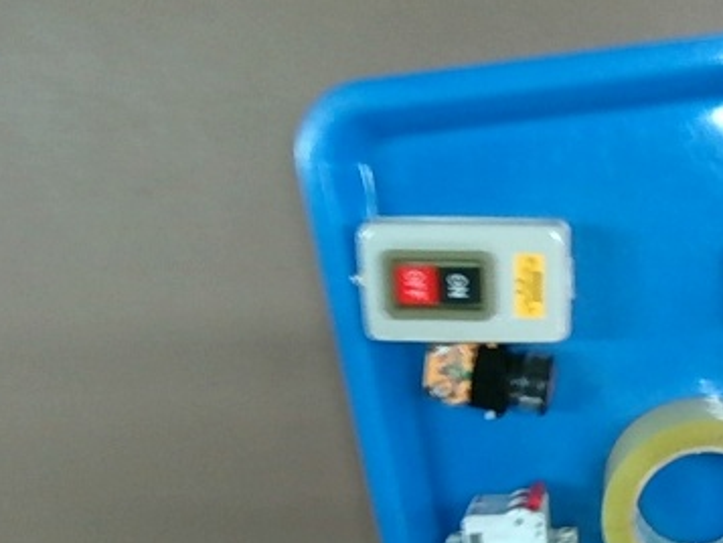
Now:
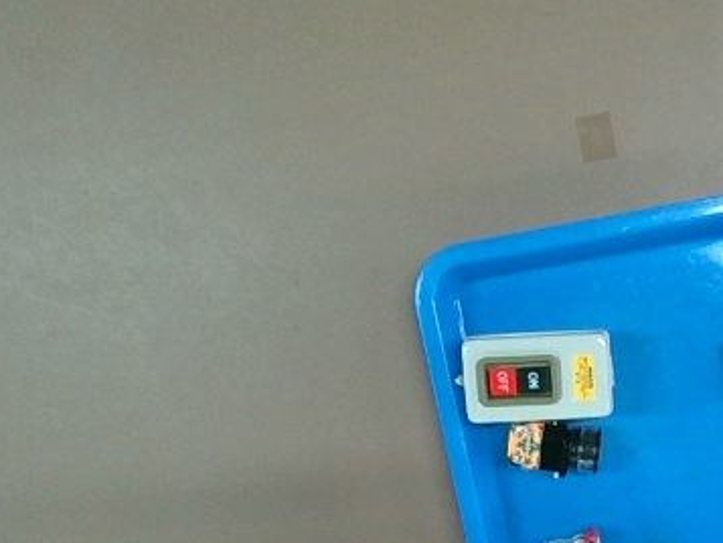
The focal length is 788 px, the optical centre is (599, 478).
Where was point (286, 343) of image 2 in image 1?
[129, 211]
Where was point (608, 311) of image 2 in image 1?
[571, 192]
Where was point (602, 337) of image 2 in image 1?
[558, 231]
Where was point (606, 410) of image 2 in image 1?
[559, 333]
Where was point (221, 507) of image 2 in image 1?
[55, 428]
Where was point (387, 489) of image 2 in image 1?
[273, 417]
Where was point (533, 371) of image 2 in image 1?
[460, 273]
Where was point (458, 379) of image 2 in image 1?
[357, 278]
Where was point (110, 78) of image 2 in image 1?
out of view
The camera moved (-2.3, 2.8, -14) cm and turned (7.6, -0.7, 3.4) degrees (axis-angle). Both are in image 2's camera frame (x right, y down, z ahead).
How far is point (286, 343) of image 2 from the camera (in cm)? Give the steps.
Match in image 1: (129, 211)
Lens distortion: small
Corrected for the turn = (129, 211) rotated by (-7.6, 0.7, -3.4) degrees = (146, 351)
Shift in x = 146 − 286 = -140 px
Pixels from centre = 146 − 599 = -453 px
Depth = (focal length × move right − pixels from centre × move ahead) / shift = (788 × (-2.3) − (-453) × (-14)) / (-140) = (-1812.4 − 6342) / (-140) = -8154.4 / (-140) = 58.2 cm
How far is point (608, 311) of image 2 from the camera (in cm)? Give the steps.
Match in image 1: (571, 192)
Lens distortion: small
Corrected for the turn = (571, 192) rotated by (-7.6, 0.7, -3.4) degrees = (568, 307)
Shift in x = 568 − 608 = -40 px
Pixels from centre = 568 − 599 = -31 px
Depth = (focal length × move right − pixels from centre × move ahead) / shift = (788 × (-2.3) − (-31) × (-14)) / (-40) = (-1812.4 − 434) / (-40) = -2246.4 / (-40) = 56.2 cm
